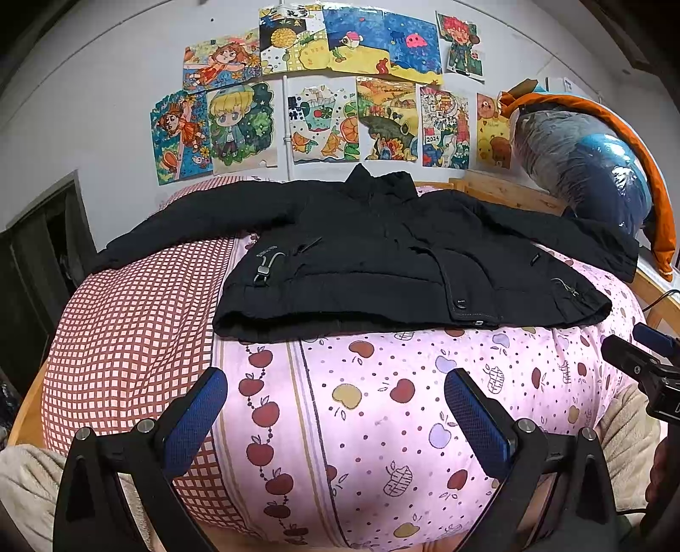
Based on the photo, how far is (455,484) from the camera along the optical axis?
12.5 cm

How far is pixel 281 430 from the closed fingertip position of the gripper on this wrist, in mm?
58

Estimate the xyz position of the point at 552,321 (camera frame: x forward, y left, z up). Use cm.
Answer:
(21.6, -23.8, -2.9)

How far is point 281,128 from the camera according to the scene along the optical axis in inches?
32.59

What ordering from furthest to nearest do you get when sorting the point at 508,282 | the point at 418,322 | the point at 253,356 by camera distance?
the point at 508,282 > the point at 418,322 > the point at 253,356

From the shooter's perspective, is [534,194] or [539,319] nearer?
[539,319]

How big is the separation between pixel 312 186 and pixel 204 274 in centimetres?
44.8

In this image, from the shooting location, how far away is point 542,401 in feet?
0.52

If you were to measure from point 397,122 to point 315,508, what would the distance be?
1.15m

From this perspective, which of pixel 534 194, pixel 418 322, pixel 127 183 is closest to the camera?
pixel 418 322

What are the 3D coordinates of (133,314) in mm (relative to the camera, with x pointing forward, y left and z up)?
(207, 204, -20)

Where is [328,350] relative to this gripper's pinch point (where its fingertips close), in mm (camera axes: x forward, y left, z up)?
(60, 5, -6)

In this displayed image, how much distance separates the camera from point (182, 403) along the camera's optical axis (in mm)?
76

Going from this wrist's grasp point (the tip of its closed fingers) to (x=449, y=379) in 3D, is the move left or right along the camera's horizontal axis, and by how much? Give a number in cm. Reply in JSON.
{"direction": "right", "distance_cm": 5.0}

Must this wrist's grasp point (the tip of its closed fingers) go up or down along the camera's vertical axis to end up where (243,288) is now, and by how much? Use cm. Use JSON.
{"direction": "up", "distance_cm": 4.0}

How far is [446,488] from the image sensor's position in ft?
0.41

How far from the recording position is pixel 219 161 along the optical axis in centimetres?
84.2

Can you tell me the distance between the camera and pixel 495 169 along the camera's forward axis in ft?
3.39

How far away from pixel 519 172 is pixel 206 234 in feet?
4.89

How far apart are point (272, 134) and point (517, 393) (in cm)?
102.8

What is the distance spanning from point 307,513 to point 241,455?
2.11 inches

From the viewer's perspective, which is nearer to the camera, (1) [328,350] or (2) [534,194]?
(1) [328,350]

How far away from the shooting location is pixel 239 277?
8.53 inches

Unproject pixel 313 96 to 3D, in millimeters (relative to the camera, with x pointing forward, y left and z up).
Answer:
(779, 85, 747)

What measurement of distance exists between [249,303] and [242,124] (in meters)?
0.92

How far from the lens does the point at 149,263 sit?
0.924 ft
